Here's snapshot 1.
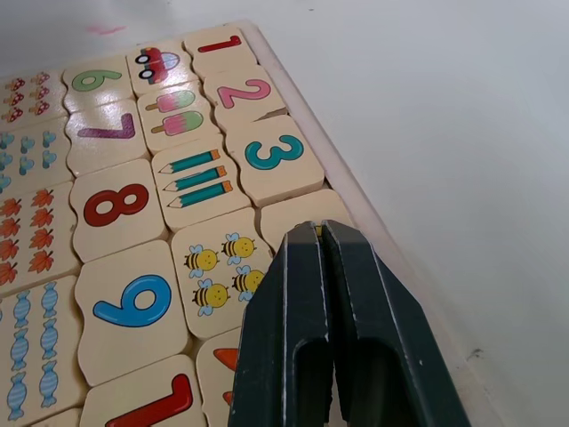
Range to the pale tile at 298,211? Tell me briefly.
It's about 11.0 cm away.
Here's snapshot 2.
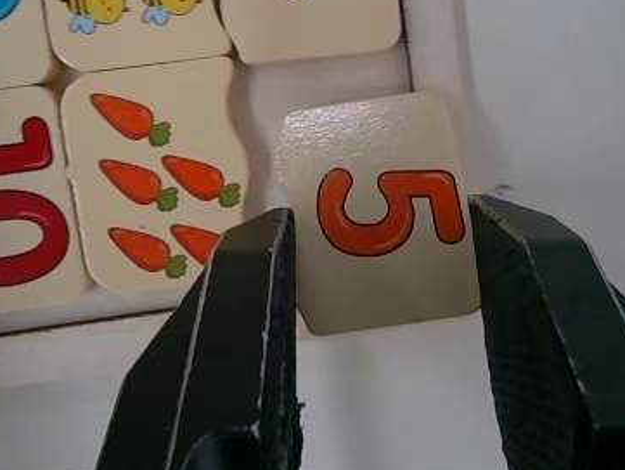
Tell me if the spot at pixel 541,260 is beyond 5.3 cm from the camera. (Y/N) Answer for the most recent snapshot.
Y
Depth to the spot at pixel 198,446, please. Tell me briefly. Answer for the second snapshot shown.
Depth: 6.1 cm.
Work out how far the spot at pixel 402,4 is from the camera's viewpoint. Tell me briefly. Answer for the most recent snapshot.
Around 10.7 cm.
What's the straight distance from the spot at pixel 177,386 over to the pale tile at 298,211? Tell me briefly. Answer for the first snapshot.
approx 6.0 cm
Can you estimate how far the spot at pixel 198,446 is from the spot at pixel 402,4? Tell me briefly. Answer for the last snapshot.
My estimate is 7.7 cm.
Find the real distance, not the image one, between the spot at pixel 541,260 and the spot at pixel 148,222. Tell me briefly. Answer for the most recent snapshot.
The distance is about 6.2 cm.
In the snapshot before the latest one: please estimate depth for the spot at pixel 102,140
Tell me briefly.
Estimated at 13.1 cm.
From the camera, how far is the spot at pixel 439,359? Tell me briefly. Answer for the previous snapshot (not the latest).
Estimated at 5.6 cm.
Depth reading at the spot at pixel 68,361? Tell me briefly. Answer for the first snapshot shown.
Roughly 8.7 cm.
